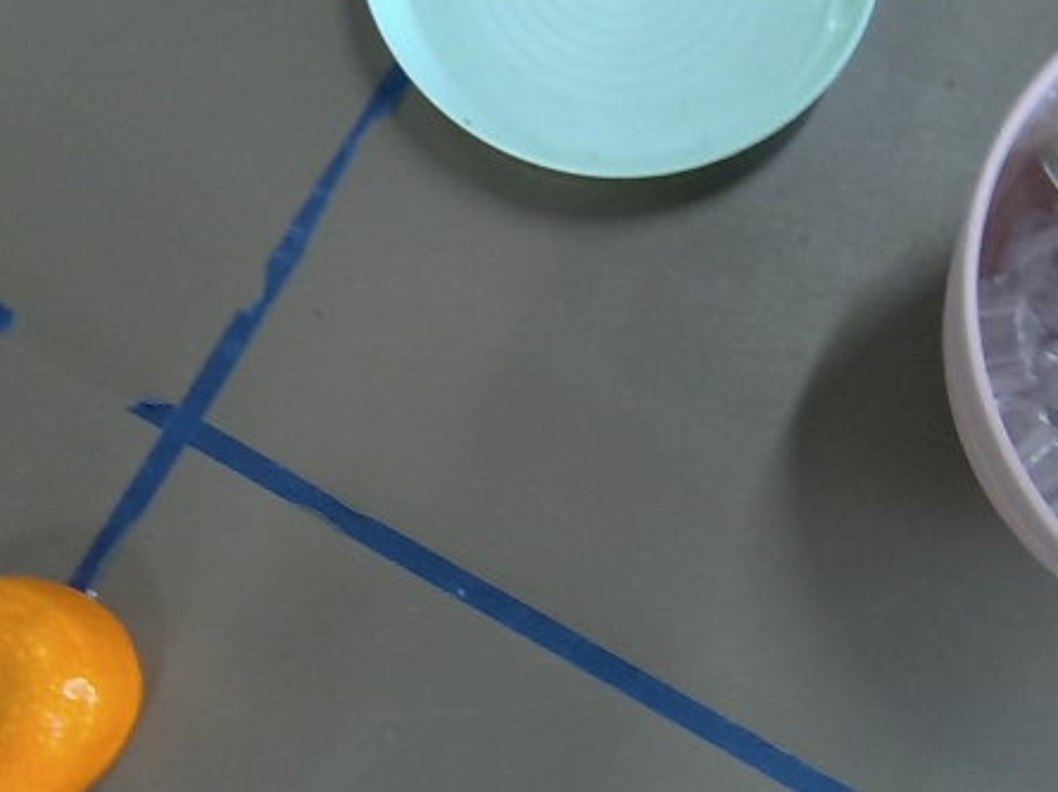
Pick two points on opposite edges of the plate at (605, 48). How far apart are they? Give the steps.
True size ≈ 16.4 cm
Opposite edges: (391, 48), (854, 48)
Apparent size = 854 − 391 = 463 px
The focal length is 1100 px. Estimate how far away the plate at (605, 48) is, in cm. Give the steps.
Distance = focal length × true size ÷ apparent size = 1100 × 16.4 ÷ 463 = 39.0 cm
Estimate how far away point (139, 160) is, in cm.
39.5
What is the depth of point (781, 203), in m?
0.392
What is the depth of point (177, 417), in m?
0.382
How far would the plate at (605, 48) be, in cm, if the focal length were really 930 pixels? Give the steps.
Distance = focal length × true size ÷ apparent size = 930 × 16.4 ÷ 463 = 32.9 cm
